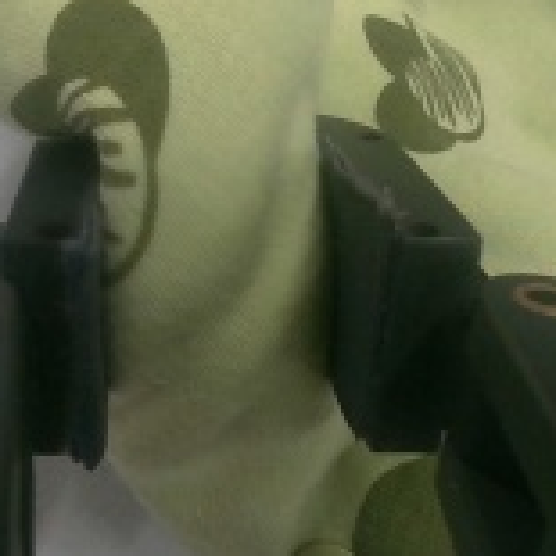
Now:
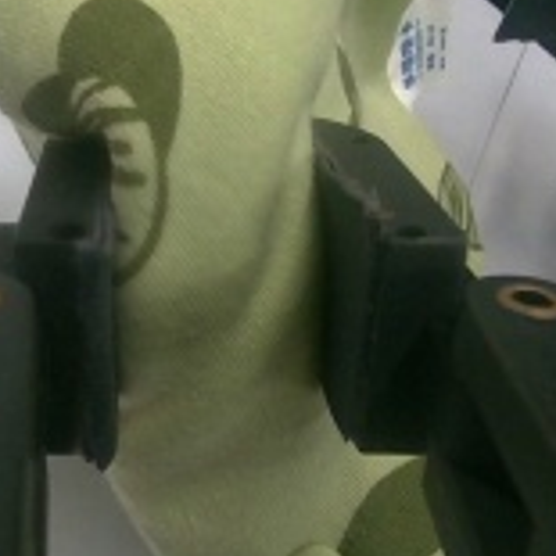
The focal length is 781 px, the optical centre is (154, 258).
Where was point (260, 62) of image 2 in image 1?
moved
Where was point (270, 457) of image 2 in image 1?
moved
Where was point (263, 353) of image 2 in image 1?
moved
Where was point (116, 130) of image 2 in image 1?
moved
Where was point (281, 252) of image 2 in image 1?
moved
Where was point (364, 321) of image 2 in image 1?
on the gripper
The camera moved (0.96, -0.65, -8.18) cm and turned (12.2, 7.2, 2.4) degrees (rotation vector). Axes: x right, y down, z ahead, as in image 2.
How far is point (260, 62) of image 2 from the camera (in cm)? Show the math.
In image 1: it moved, so can't triangulate
Depth by eye ≈ 8.9 cm
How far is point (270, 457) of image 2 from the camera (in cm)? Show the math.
In image 1: it moved, so can't triangulate
Depth by eye ≈ 9.6 cm
